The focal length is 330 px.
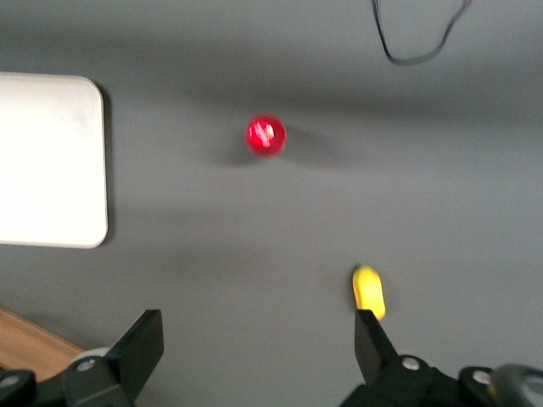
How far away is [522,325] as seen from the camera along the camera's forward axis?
57.0 centimetres

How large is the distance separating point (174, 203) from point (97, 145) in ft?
0.50

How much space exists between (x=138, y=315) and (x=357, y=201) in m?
0.43

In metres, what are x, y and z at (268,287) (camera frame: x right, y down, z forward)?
(-0.012, 0.144, 0.559)

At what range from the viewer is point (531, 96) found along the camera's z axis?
1.649ft

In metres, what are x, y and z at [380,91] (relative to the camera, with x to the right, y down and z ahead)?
(0.162, -0.174, 0.502)

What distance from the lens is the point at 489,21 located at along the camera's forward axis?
484 mm

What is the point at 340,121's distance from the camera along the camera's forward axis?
1.673 ft

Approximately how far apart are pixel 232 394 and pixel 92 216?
40.4 centimetres

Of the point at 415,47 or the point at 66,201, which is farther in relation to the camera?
the point at 66,201

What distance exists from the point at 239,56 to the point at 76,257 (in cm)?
42.8

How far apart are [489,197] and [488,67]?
204 mm

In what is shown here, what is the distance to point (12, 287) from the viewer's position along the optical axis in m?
0.56

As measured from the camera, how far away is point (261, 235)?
21.37 inches

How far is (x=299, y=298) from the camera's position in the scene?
562mm

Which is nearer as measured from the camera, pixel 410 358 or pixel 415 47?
pixel 410 358

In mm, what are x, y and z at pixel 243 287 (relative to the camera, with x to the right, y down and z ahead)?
(-55, 144, 559)

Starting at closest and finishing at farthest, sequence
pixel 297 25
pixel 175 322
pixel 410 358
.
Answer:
1. pixel 410 358
2. pixel 297 25
3. pixel 175 322

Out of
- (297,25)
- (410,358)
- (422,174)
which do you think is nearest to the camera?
(410,358)

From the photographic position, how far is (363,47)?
49.0 centimetres

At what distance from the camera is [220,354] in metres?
0.58

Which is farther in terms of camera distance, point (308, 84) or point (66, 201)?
point (66, 201)

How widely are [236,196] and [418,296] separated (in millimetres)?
356
